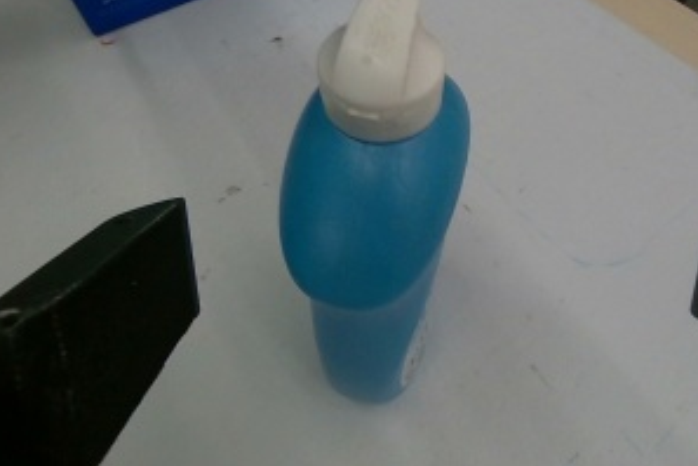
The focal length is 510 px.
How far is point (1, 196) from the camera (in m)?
0.322
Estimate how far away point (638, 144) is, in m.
0.352
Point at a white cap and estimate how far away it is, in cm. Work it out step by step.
Location: (381, 62)
Endpoints: (318, 63), (443, 63)
Size in pixels = 443 - 318 = 125 px
Real size ≈ 3.1 cm
Distance = focal length × real size / size in pixels = 510 × 3.1 / 125 = 12.6 cm
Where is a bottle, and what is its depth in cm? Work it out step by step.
Location: (374, 168)
Endpoints: (286, 172), (453, 212)
Size in pixels = √((453 - 286)² + (212 - 172)²) = 172 px
Real size ≈ 4.7 cm
Distance = focal length × real size / size in pixels = 510 × 4.7 / 172 = 13.9 cm
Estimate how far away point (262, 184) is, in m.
0.330
